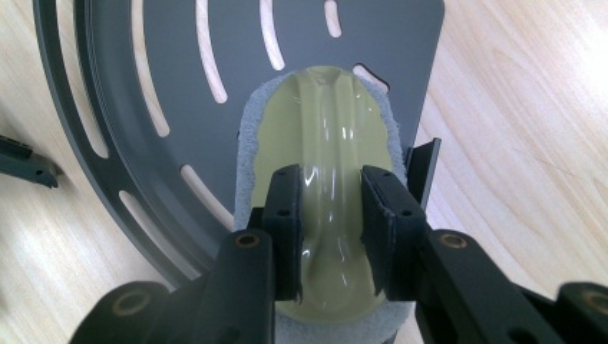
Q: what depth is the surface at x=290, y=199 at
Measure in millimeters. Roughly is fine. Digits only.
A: 82
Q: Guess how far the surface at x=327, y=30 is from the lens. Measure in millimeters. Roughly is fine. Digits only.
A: 193
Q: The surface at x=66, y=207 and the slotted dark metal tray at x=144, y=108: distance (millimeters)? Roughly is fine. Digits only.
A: 76
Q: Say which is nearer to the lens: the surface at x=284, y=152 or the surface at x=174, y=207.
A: surface at x=284, y=152
